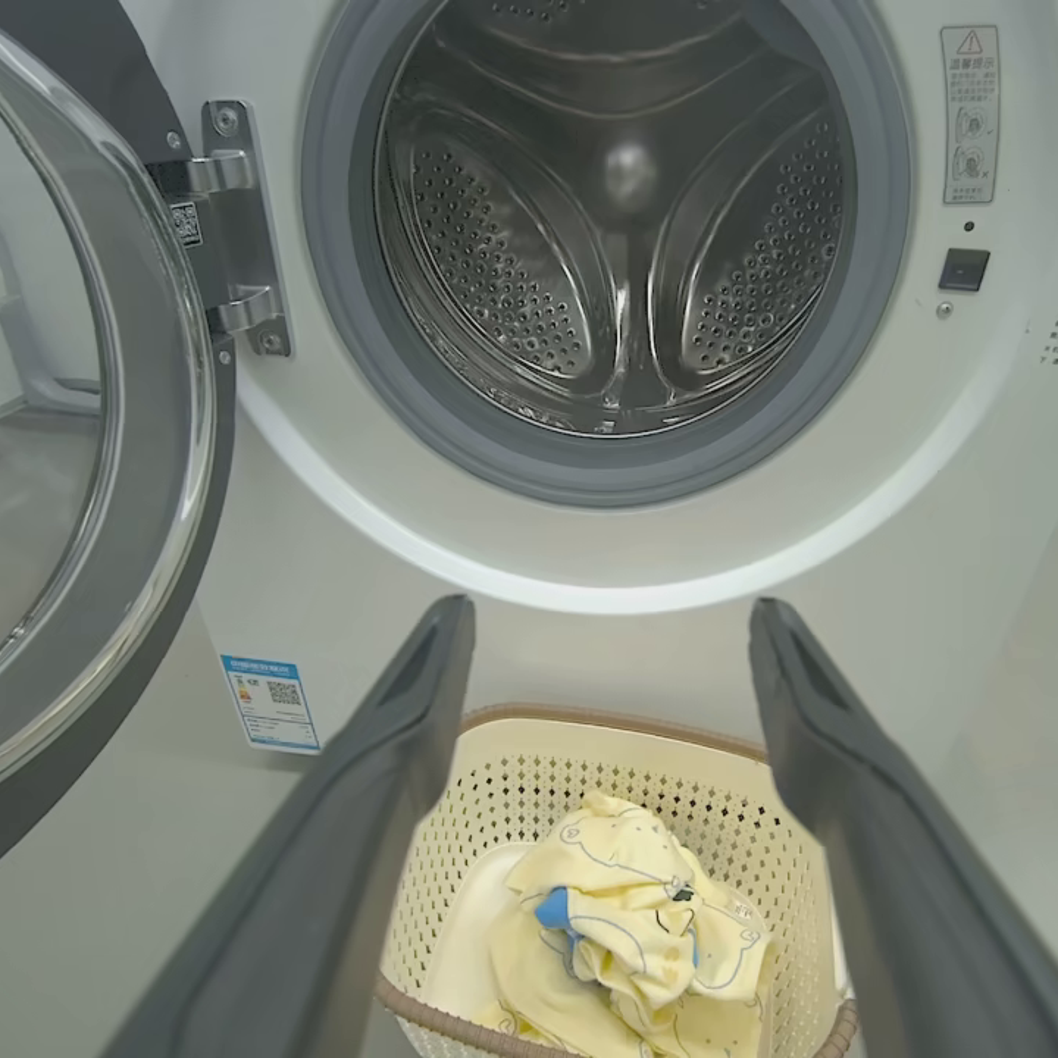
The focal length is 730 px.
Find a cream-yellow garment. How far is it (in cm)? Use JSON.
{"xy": [631, 942], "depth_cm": 39.7}
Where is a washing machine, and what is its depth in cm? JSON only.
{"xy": [318, 313], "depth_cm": 42.8}
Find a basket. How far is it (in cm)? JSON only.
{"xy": [545, 754], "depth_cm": 54.7}
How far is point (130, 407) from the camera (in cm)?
30.5
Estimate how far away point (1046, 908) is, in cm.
55.0
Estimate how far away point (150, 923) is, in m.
0.524
